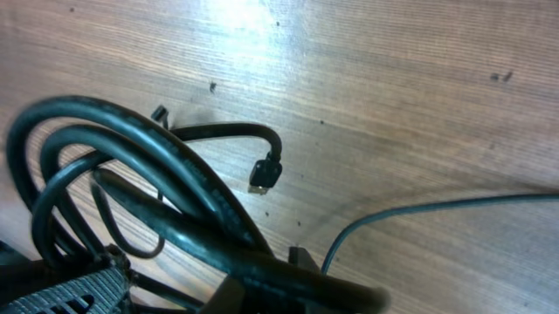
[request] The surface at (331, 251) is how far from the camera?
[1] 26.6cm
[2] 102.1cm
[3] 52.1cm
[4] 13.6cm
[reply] 1
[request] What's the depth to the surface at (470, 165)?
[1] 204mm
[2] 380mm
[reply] 1
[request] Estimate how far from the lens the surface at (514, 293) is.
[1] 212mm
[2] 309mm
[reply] 1
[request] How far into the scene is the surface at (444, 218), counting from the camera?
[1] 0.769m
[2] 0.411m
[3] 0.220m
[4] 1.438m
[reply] 3
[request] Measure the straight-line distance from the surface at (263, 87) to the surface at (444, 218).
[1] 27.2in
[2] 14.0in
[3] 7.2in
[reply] 3
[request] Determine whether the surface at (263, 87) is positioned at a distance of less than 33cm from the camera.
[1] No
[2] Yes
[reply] 2
